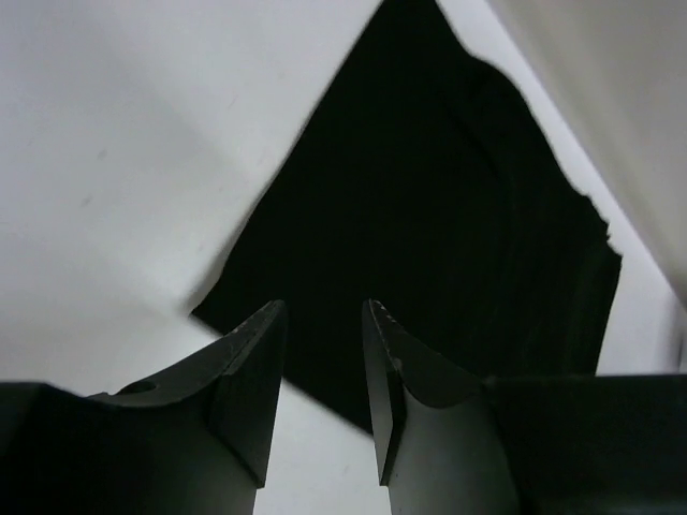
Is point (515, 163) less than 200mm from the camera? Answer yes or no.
No

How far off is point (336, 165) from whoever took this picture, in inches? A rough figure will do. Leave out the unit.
11

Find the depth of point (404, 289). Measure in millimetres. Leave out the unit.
310

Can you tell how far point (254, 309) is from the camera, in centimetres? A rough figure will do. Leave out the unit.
24

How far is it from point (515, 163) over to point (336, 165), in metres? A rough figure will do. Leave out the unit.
0.21

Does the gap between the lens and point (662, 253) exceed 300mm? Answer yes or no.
Yes

